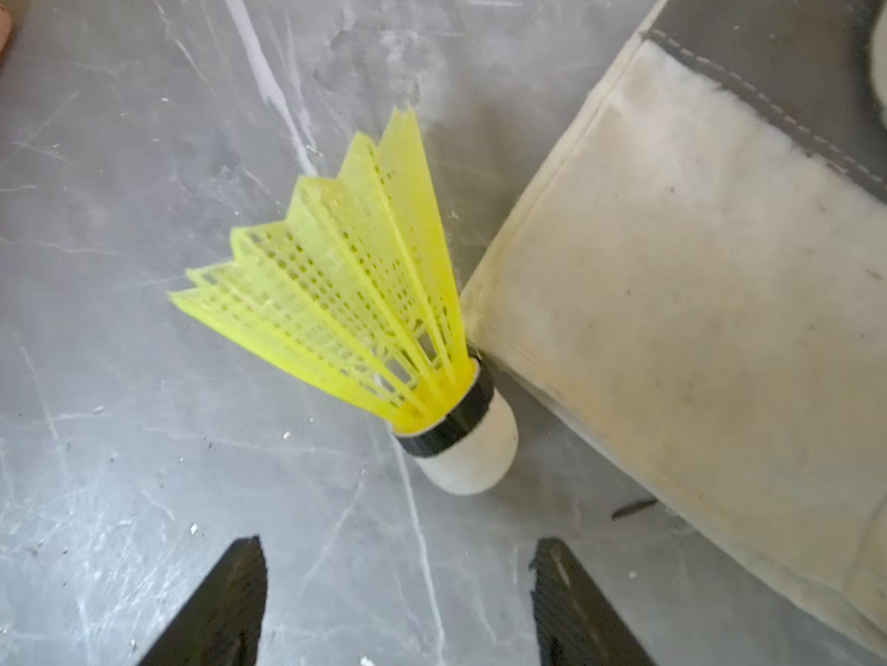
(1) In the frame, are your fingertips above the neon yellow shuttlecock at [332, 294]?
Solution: No
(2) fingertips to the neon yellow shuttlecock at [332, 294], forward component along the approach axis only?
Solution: Around 0.023 metres
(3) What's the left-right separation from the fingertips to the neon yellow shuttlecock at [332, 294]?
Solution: Left 0.011 metres
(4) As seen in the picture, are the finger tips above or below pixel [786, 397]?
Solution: Below
